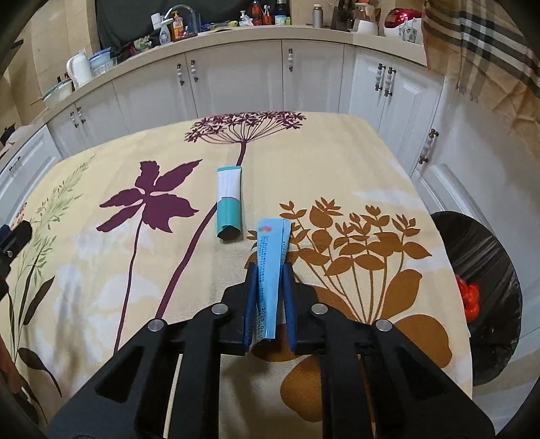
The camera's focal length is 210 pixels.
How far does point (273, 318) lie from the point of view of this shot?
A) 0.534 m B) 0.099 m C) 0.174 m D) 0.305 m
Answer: B
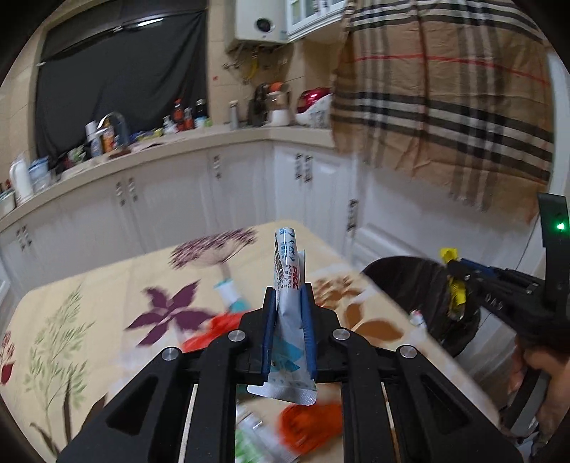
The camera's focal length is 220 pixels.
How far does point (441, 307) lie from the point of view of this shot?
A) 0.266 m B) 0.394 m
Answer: B
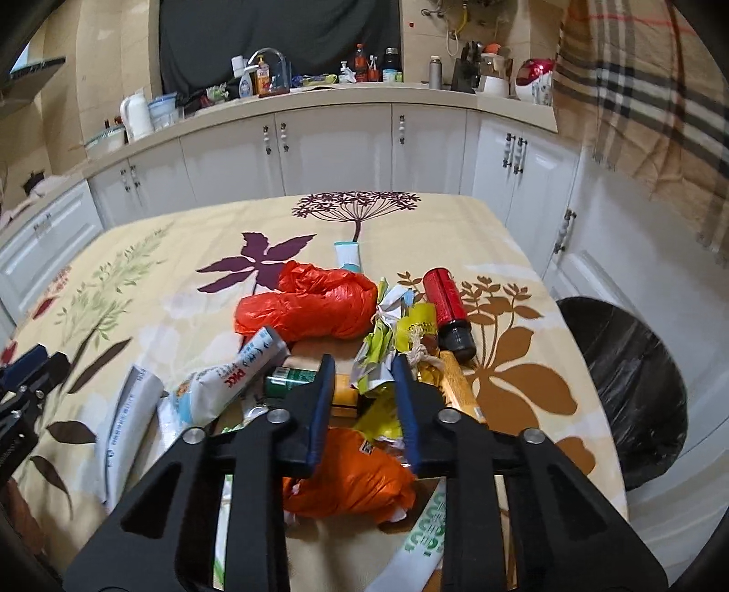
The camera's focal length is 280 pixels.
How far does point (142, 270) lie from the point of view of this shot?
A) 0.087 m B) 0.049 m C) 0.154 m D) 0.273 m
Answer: D
